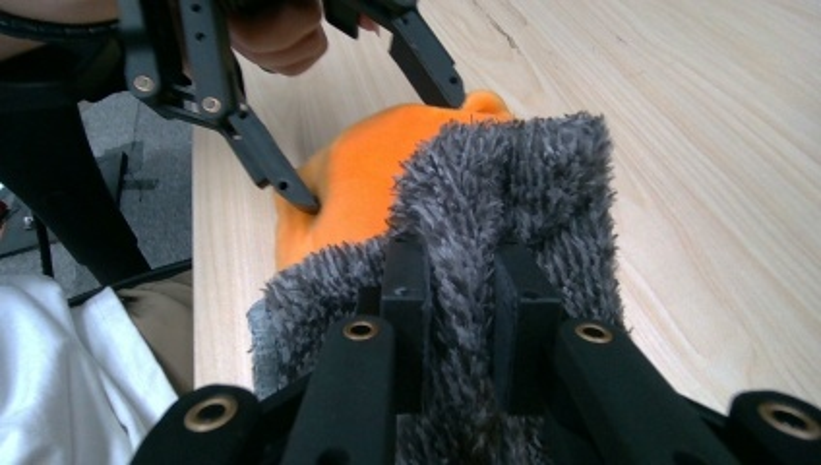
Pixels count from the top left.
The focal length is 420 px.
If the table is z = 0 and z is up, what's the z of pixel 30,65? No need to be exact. It's 2in up.
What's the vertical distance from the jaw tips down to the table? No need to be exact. The drop is 4in.
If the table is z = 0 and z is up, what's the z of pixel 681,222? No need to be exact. It's 0in up.
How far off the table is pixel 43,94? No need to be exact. It's 2in up.
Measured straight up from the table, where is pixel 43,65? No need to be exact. It's 2in up.
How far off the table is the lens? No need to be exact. It's 8in up.
